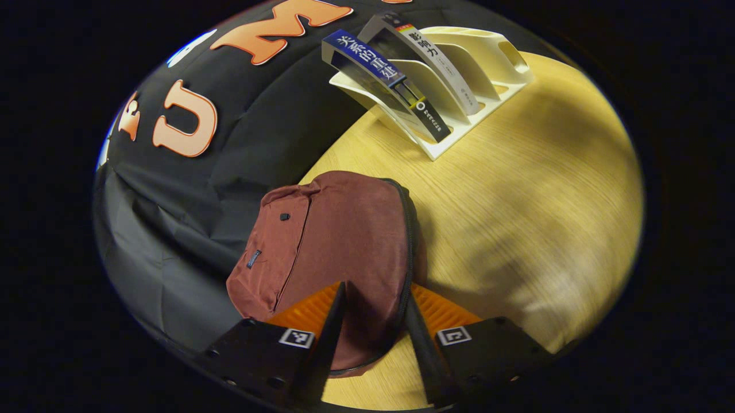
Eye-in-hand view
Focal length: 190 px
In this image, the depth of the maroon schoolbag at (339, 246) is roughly 7.1 in.
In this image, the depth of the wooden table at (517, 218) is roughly 5.8 in.
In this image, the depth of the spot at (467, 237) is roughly 7.1 in.
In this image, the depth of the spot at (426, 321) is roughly 3.2 in.
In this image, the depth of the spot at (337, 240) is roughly 7.3 in.
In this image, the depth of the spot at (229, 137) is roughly 16.3 in.
